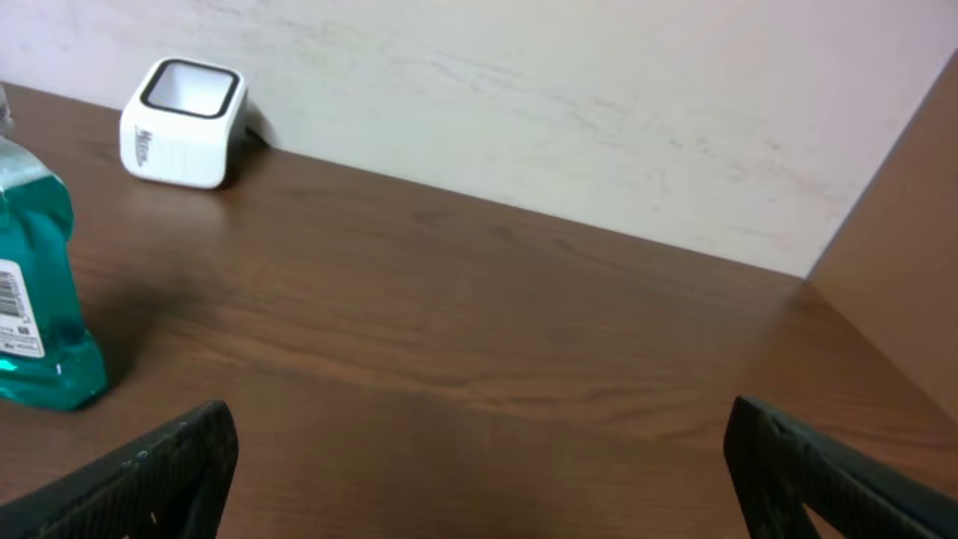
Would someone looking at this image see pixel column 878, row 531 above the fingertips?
No

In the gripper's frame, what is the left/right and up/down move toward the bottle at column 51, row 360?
Left 0.197 m and down 0.061 m

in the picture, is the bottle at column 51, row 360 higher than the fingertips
Yes

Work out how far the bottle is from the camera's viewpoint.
About 0.223 m

